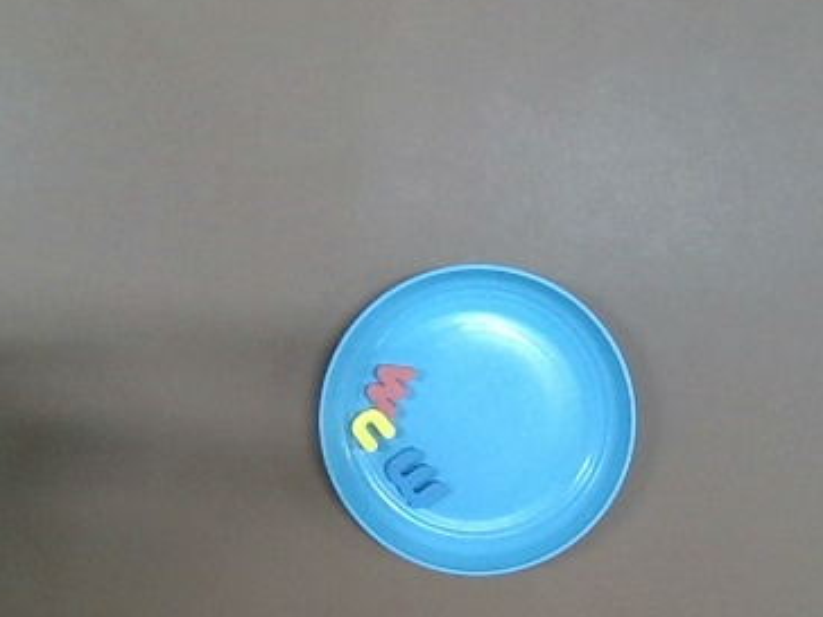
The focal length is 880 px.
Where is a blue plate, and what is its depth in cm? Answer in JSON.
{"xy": [480, 423], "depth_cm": 56.4}
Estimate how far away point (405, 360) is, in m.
0.561
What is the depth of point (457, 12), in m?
0.547
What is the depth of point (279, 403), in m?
0.570
